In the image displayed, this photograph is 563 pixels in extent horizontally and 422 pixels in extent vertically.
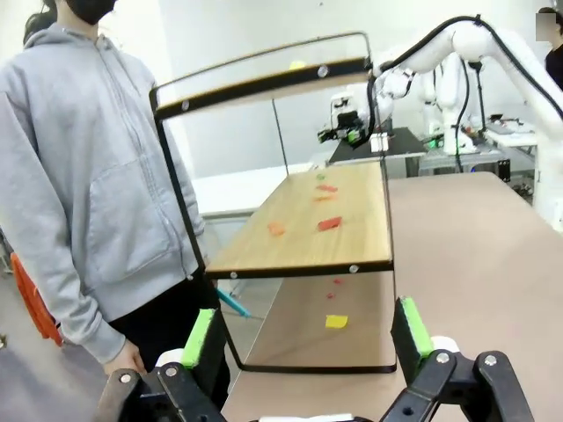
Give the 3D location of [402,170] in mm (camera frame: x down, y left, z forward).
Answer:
(-373, -970, 2444)

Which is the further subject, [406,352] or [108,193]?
[108,193]

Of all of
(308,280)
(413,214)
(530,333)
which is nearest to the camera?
(530,333)

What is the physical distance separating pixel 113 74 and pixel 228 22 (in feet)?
8.536

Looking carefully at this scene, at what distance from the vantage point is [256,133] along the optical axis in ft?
9.004

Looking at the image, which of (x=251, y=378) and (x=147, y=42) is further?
(x=147, y=42)

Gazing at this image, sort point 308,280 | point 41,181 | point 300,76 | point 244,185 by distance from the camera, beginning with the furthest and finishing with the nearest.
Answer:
1. point 244,185
2. point 308,280
3. point 41,181
4. point 300,76

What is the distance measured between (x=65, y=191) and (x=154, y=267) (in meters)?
0.226

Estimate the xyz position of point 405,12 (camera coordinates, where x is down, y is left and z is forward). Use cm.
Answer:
(-213.1, -128.2, 268.7)

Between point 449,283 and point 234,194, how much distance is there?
0.926 metres

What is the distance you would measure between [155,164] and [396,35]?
3.195m

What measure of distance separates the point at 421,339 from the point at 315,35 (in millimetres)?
3532

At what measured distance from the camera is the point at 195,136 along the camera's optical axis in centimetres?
192.4

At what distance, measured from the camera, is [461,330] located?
0.368 m

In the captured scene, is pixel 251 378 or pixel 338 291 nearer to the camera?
pixel 251 378

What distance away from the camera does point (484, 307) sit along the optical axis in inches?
15.49

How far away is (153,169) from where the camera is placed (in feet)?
1.921

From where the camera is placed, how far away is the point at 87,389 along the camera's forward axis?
1.454m

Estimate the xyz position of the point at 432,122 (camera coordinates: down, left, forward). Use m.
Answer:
(-0.728, -1.164, 2.223)

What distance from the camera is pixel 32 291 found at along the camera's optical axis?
1615 millimetres

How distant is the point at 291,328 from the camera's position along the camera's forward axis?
46.3 cm

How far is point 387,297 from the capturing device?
48.0cm

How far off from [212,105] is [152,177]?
36.3 cm
